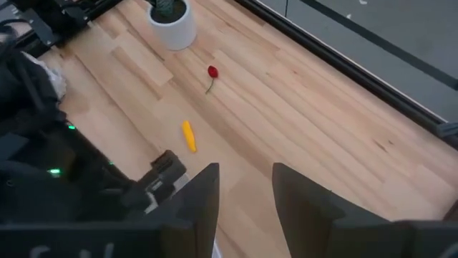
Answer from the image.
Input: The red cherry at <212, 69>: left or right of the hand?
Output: The red cherry at <212, 69>? left.
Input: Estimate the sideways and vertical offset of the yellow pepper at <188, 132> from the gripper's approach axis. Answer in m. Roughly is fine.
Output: It's 0.09 m left and 0.11 m down.
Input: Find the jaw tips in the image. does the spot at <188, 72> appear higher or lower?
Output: In the image, the spot at <188, 72> appears higher than the jaw tips.
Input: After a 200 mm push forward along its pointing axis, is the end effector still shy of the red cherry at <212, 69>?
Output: yes
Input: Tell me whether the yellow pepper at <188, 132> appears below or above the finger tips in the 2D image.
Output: In the 2D image, the yellow pepper at <188, 132> is above the finger tips.
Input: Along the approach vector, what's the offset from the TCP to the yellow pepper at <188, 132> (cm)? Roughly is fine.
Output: The yellow pepper at <188, 132>: 33 cm.
